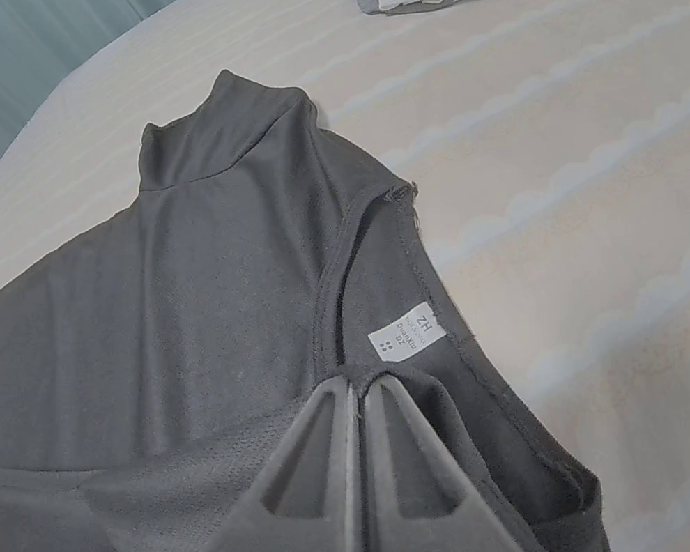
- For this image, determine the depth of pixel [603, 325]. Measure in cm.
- about 13.8 cm
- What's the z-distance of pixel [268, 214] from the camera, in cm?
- about 23.5 cm
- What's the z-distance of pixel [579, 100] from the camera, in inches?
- about 7.2 in
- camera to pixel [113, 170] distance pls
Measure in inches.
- about 15.2 in
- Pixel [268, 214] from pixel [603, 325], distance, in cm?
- about 19.9 cm
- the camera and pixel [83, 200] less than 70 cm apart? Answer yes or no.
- yes
